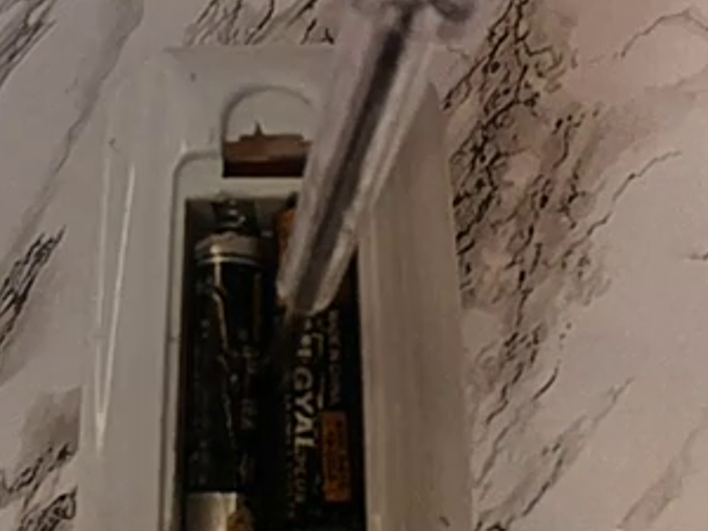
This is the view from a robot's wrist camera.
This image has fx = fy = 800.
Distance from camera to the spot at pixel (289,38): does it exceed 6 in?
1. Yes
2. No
1. Yes
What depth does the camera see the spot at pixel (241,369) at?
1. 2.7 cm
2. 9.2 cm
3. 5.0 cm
2. 9.2 cm
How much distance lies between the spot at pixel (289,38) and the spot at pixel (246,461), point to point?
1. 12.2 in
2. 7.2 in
2. 7.2 in
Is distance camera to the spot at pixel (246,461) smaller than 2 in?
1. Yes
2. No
2. No
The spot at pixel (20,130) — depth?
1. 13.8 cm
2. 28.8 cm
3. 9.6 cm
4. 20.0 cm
2. 28.8 cm
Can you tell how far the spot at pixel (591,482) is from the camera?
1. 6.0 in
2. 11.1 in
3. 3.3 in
1. 6.0 in
